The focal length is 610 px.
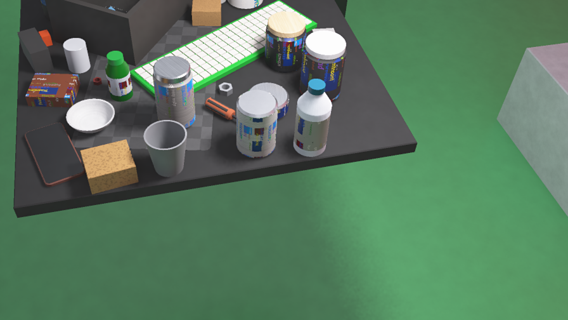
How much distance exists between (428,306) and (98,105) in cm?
130.1

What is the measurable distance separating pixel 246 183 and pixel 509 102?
1.15 meters

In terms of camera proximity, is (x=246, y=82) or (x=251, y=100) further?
(x=246, y=82)

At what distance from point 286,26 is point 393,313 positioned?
1.11 m

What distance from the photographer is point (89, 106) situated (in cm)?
118.6

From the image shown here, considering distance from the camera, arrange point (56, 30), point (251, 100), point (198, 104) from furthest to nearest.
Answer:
point (56, 30), point (198, 104), point (251, 100)

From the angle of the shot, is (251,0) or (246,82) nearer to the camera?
(246,82)

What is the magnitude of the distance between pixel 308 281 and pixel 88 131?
3.634 feet

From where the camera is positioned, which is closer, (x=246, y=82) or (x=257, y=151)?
(x=257, y=151)

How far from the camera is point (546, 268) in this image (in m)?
2.12

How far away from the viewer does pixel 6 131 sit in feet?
7.98

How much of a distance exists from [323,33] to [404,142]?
0.27m

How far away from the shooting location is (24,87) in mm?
1236

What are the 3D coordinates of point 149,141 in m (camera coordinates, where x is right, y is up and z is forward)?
(-0.237, 0.033, 1.069)

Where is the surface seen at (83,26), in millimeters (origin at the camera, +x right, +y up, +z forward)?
(-420, 279, 1277)

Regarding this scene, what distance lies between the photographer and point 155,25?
4.362ft

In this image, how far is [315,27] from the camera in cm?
143.1

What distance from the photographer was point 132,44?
4.140 feet

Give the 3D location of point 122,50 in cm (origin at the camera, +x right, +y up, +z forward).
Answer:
(-34.0, 23.0, 128.3)

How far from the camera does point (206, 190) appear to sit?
89.66 inches

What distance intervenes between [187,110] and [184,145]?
11.0cm

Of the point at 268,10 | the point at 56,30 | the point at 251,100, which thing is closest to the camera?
the point at 251,100

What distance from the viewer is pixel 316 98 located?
1.06 meters
